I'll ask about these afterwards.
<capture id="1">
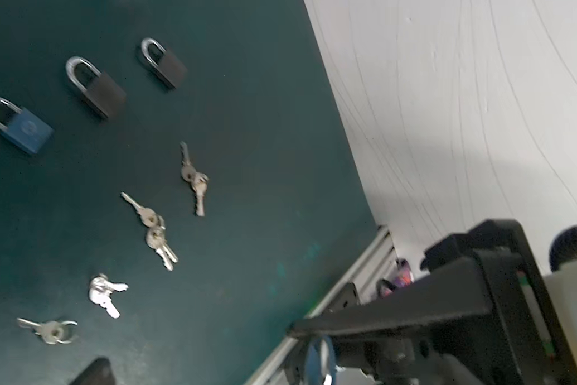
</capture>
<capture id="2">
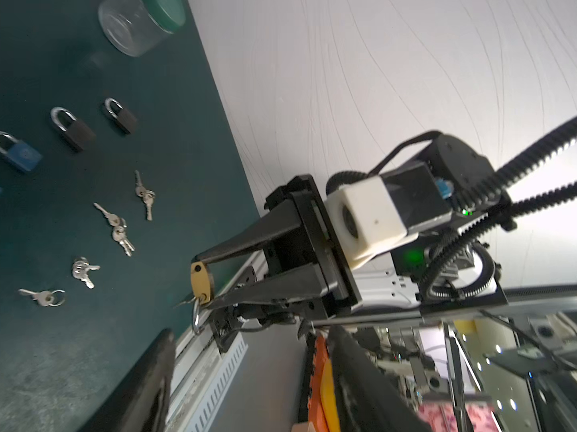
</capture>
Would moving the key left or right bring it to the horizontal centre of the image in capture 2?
right
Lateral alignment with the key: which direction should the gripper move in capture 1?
left
